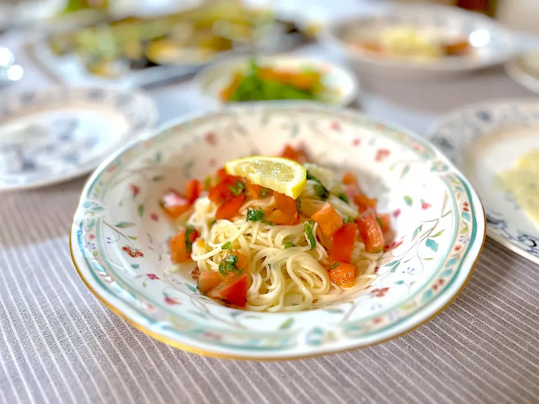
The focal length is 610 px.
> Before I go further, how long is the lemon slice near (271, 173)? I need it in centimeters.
~4.9 cm.
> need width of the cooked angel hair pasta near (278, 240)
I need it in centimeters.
~12.3 cm.
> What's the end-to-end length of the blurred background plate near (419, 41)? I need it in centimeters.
~20.3 cm.
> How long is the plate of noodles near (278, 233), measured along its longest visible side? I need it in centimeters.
~24.0 cm.
